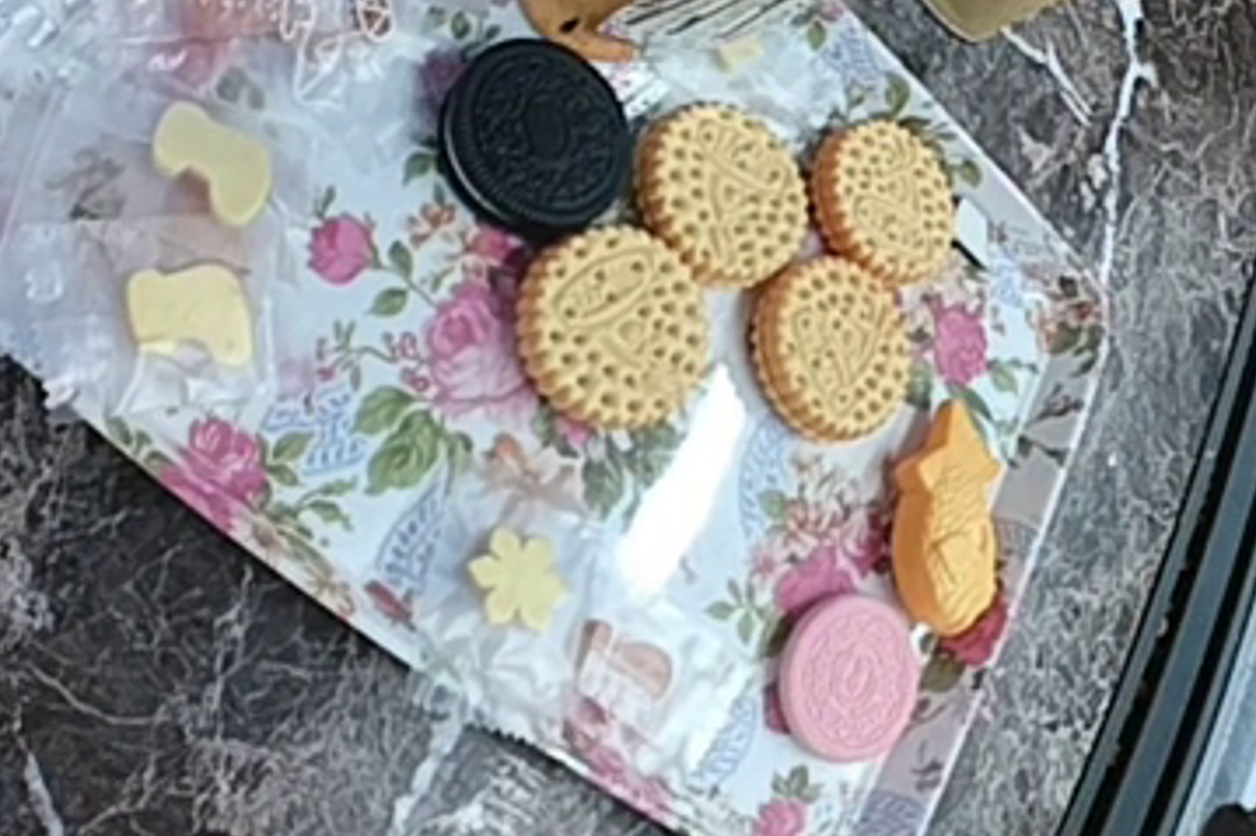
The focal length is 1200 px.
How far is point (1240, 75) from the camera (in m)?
0.50
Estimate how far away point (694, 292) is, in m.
0.28
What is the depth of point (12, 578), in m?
0.20
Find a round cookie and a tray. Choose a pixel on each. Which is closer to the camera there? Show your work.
Round cookie: pixel (715, 187), depth ≈ 29.7 cm
Tray: pixel (404, 390), depth ≈ 25.1 cm
Comparison: 25.1 < 29.7
Closer to the camera: tray
